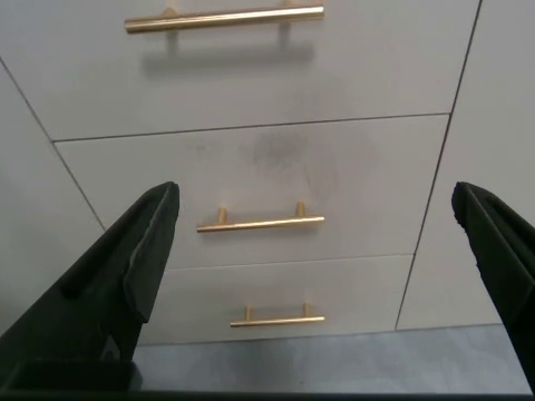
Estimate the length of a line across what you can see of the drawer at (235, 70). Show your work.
Actual span ≈ 38.3 cm
Edge pixels: (9, 70), (459, 70)
Span in pixels = 459 - 9 = 450 px
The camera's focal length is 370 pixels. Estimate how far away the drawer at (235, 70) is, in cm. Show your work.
Distance from the camera = focal length × actual span / span in pixels = 370 × 38.3 / 450 = 31.5 cm
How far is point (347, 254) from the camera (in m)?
0.51
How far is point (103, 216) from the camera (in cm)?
42.7
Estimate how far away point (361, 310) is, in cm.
63.4
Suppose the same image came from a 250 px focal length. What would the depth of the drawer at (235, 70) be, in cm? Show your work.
Distance from the camera = focal length × actual span / span in pixels = 250 × 38.3 / 450 = 21.3 cm
